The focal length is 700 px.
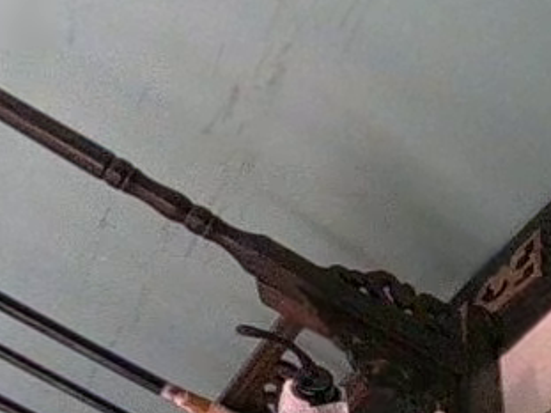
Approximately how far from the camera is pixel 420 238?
421 millimetres

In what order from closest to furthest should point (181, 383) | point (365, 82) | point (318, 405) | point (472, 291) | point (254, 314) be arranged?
point (318, 405) → point (365, 82) → point (472, 291) → point (254, 314) → point (181, 383)

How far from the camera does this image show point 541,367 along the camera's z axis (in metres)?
0.298

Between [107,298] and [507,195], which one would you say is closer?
[507,195]

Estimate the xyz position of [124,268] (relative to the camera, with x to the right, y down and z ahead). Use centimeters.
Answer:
(-10.7, 4.5, 49.6)

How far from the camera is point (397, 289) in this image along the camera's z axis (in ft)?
1.122

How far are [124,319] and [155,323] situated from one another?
0.96 inches

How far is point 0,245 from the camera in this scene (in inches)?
20.11

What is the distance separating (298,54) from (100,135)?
139mm

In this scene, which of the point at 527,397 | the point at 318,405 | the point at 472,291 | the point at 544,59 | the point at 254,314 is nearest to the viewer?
the point at 318,405

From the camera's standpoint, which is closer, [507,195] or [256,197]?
[507,195]

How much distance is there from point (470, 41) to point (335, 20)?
0.222 feet

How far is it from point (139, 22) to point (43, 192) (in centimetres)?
15.0

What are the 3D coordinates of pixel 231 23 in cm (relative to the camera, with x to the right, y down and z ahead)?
(-2.3, -9.6, 37.4)

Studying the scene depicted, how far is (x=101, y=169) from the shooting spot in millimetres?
302

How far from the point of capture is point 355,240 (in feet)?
1.421

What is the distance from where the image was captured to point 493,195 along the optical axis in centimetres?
39.3

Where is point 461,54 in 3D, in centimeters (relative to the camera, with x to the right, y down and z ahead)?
(9.3, -7.6, 35.3)

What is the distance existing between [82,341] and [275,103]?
0.165 meters

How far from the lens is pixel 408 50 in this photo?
0.359 m

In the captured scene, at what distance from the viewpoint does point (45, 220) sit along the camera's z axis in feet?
1.599

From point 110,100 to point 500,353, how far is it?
10.23 inches
